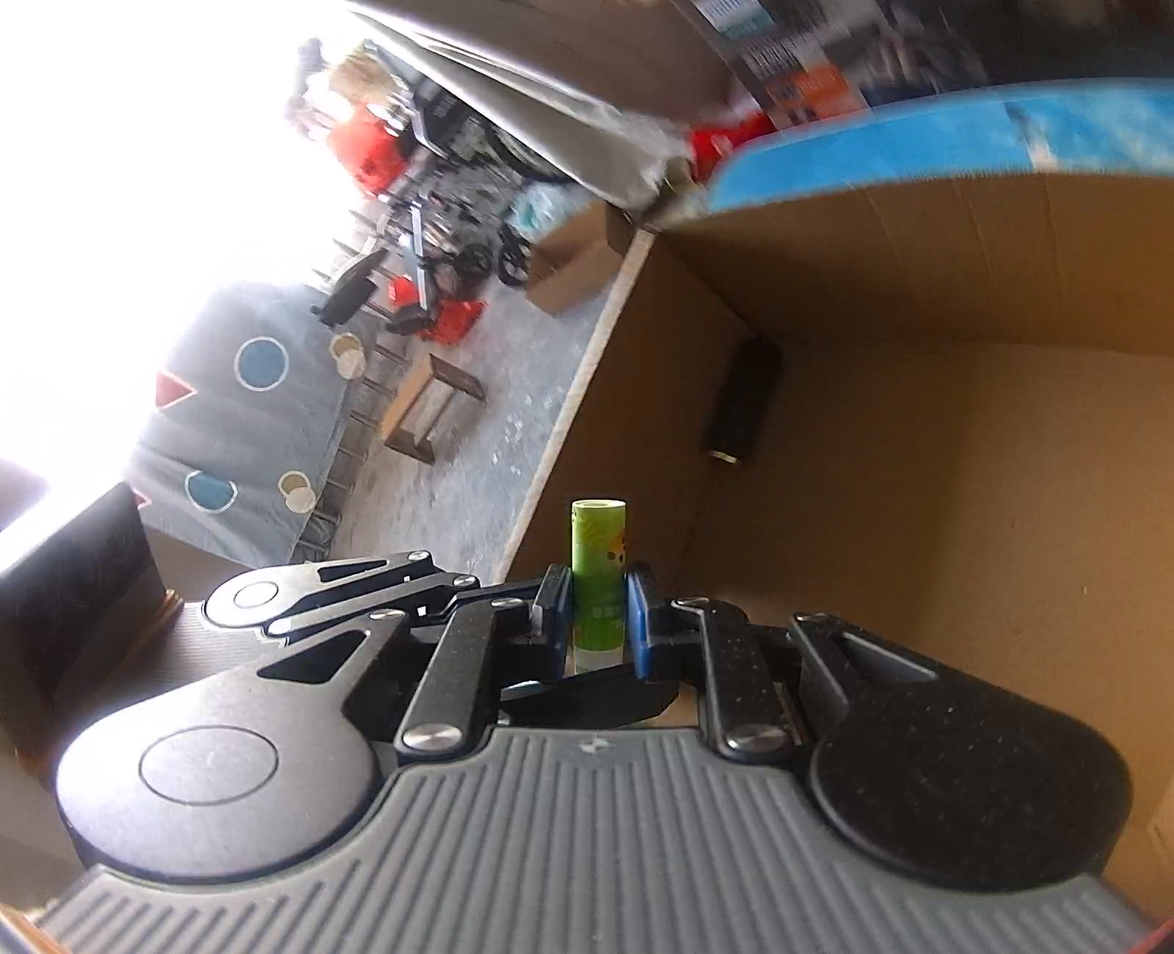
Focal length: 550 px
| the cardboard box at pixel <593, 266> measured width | 34.5 cm. |
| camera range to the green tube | 12.5 cm. |
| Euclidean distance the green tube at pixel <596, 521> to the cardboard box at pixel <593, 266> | 135.1 cm. |
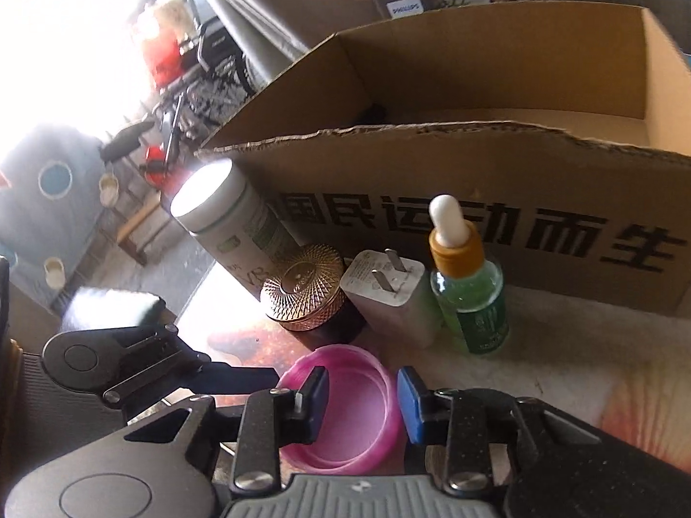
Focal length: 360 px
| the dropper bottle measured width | 3.2 cm. |
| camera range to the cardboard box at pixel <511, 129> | 11.8 cm. |
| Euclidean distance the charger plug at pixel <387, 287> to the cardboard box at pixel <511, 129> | 9.8 cm. |
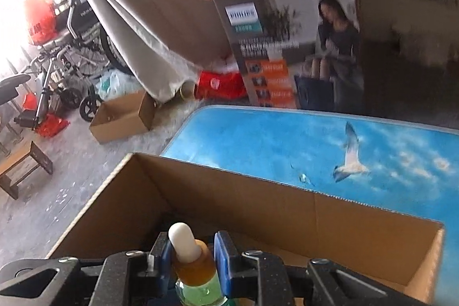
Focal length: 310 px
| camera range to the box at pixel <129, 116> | 141.9 cm. |
